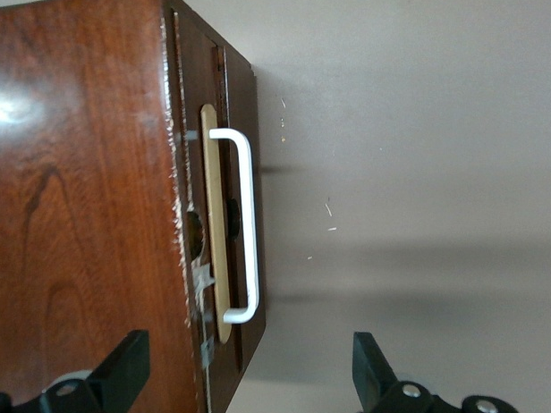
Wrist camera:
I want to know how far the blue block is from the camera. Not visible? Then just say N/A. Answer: N/A
Point to a handle, then give the depth in centimeters. Not visible? Then just say N/A. Answer: (244,224), 28 cm
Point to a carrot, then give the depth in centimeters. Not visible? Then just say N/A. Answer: N/A
